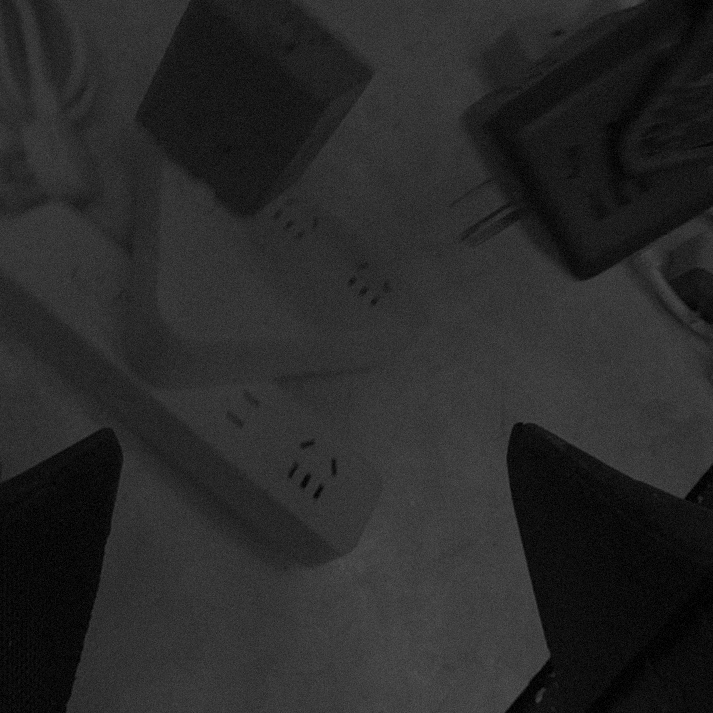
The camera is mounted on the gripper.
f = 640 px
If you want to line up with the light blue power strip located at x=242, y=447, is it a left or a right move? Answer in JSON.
{"answer": "left"}
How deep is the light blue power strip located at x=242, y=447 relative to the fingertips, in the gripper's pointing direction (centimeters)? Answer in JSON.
{"answer_cm": 4}
